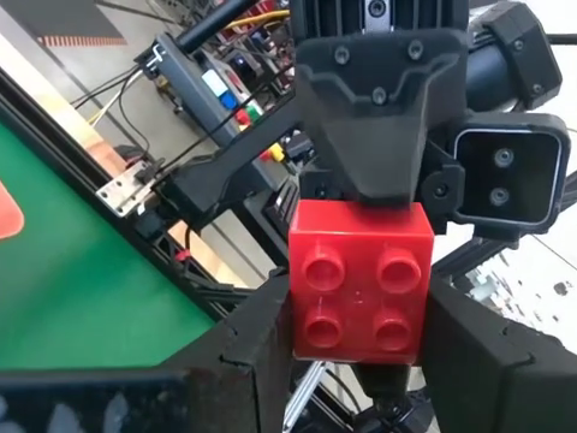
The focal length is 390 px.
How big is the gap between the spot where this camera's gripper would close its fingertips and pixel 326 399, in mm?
820

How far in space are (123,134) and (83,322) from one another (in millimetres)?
2403

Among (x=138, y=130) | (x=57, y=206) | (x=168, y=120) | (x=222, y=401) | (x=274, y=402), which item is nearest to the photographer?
(x=222, y=401)

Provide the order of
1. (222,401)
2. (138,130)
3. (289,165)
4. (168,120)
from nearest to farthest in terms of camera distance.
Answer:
(222,401), (289,165), (138,130), (168,120)

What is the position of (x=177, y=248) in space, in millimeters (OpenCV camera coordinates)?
(-192, 56, 696)

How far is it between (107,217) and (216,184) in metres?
0.19

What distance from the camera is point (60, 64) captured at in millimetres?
2506

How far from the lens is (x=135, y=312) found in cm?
55.6

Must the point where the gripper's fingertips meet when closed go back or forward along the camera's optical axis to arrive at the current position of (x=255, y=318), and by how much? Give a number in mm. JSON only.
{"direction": "back", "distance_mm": 32}

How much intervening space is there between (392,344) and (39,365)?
423 mm

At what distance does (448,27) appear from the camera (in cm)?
11.9

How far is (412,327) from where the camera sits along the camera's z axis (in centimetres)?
8.9

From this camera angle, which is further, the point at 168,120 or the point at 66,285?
the point at 168,120

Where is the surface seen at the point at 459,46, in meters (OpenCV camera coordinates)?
(0.053, -0.053, 0.117)

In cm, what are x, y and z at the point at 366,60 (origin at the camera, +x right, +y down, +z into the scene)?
(2.5, -4.9, 12.1)

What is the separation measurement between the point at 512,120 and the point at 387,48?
0.07 m

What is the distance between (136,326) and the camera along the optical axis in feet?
1.77

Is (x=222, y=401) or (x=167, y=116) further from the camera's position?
(x=167, y=116)

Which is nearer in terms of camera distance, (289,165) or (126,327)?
(126,327)

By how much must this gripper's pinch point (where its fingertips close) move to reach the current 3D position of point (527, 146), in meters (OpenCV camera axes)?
(0.080, -0.049, 0.045)

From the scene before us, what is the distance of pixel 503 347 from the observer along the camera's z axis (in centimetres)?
6.2

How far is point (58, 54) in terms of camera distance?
2562 millimetres

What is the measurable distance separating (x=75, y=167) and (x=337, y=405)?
2.286ft

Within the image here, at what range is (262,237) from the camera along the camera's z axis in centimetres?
114.3

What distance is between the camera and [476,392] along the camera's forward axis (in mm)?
66

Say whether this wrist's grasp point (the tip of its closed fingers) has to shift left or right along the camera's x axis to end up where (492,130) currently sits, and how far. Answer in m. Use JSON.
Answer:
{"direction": "right", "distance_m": 0.067}

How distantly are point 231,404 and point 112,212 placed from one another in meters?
0.63
